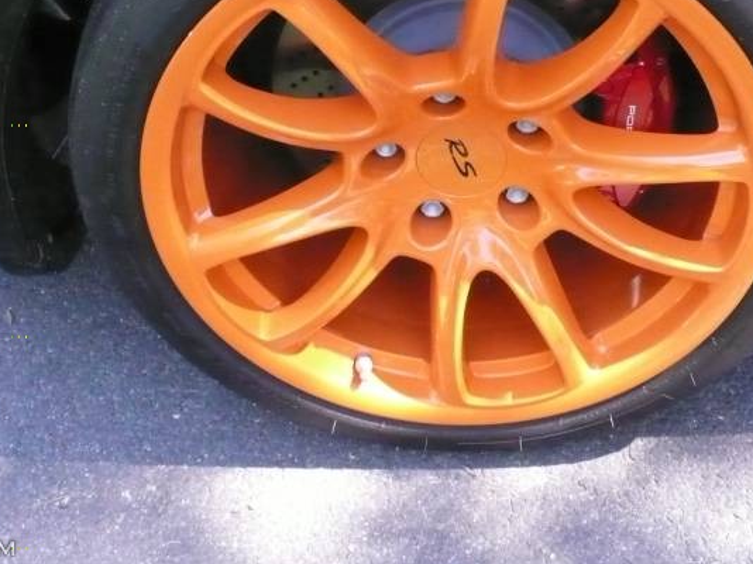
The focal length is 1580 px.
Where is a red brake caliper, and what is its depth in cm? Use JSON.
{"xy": [639, 102], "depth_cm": 147.7}
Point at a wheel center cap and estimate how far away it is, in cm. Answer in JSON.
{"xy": [461, 160], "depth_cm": 137.6}
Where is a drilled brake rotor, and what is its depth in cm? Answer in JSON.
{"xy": [406, 24], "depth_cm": 137.7}
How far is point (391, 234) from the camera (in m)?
1.427
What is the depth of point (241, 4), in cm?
126.5
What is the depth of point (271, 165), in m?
1.577
